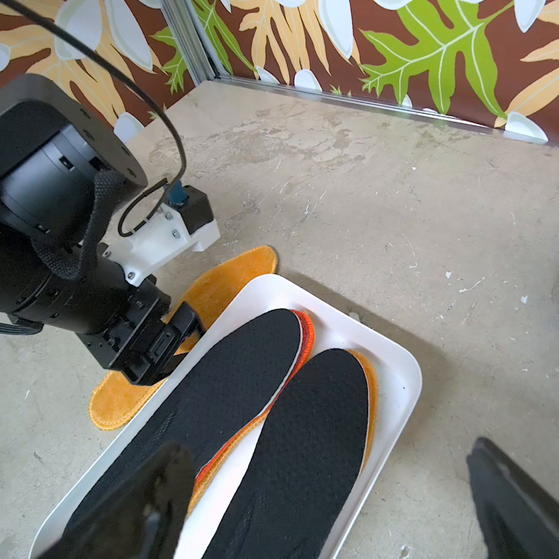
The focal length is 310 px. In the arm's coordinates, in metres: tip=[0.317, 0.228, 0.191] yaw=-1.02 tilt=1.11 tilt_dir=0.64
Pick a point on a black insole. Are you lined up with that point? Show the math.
Black insole: at (296, 484)
Going straight down, the gripper lands at: (363, 498)
Offset right in the picture ≈ -0.048 m
Offset up in the picture ≈ 0.008 m
Picture right, in the arm's axes = (cos(yaw), sin(yaw)) = (cos(-1.02), sin(-1.02)) = (0.523, -0.852)
Picture up, in the arm's axes = (-sin(yaw), cos(yaw)) = (0.852, 0.523)
Move = offset right * picture right + offset up * picture up = -0.048 * (0.523, -0.852) + 0.008 * (0.852, 0.523) = (-0.018, 0.045) m
New position = tip + move = (0.317, 0.228) + (-0.018, 0.045) = (0.299, 0.273) m
Length of the move = sqrt((-0.018)^2 + 0.045^2) = 0.048 m
Lined up (within 0.02 m)? 0.048 >= 0.02, so no
